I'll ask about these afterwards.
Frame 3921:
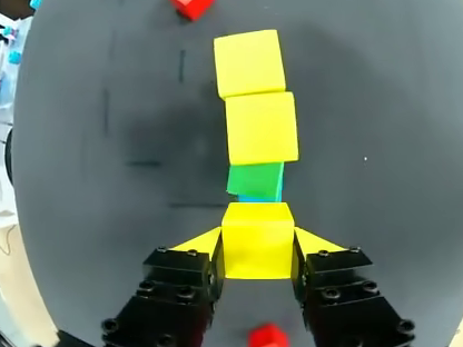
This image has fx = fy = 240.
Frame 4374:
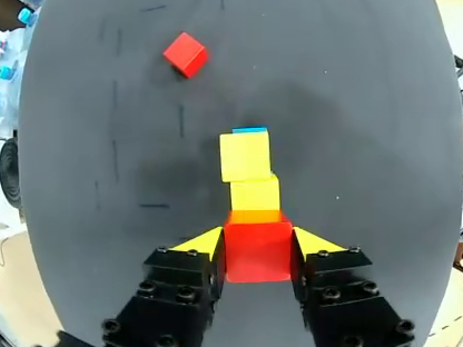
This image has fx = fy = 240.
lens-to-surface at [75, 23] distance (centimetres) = 23.4
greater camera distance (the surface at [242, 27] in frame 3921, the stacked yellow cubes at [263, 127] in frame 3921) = surface at [242, 27] in frame 3921
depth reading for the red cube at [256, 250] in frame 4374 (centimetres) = 11.0
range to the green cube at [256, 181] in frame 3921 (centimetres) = 13.2
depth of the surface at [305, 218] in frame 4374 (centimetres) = 23.5
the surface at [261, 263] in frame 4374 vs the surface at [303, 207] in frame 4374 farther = surface at [303, 207] in frame 4374
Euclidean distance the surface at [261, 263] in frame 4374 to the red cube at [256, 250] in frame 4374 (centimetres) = 0.8
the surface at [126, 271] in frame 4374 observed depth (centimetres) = 25.8
